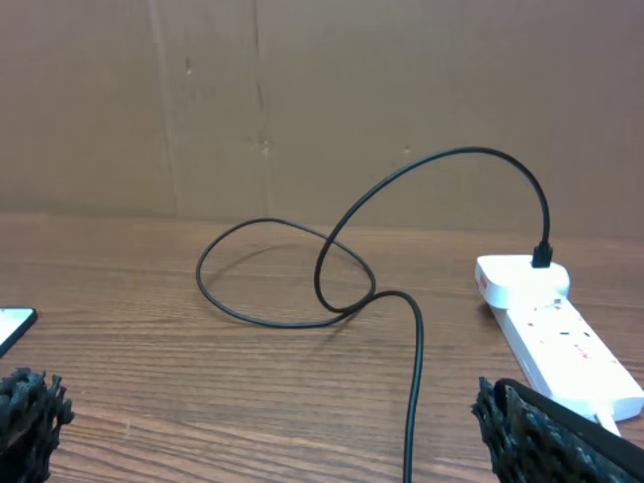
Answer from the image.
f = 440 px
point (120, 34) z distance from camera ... 56.0 centimeters.
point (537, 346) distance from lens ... 35.2 centimeters.
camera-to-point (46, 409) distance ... 8.4 centimeters.
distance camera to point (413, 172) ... 58.7 centimeters.
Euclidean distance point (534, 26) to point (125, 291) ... 54.1 centimeters.
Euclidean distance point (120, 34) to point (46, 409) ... 61.1 centimeters.
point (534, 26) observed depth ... 49.9 centimeters.
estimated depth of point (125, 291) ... 47.2 centimeters.
